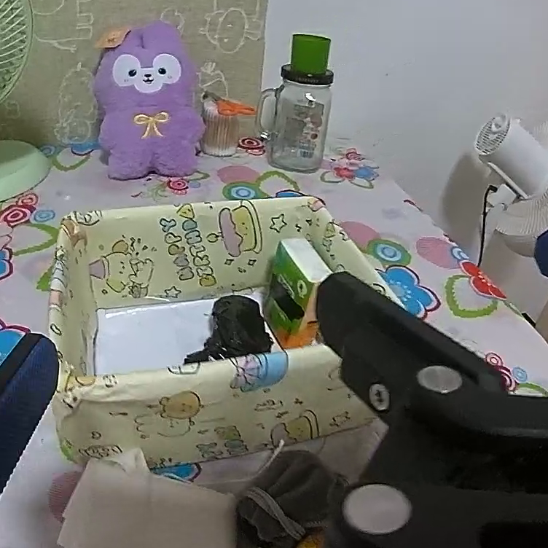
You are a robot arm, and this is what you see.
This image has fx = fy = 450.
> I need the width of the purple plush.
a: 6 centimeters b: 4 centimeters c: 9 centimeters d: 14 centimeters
d
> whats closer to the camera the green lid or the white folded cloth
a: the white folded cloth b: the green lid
a
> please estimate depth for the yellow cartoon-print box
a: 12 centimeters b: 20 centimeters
b
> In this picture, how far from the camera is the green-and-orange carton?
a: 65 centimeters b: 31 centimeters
b
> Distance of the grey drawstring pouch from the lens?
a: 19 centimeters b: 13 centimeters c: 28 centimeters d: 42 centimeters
a
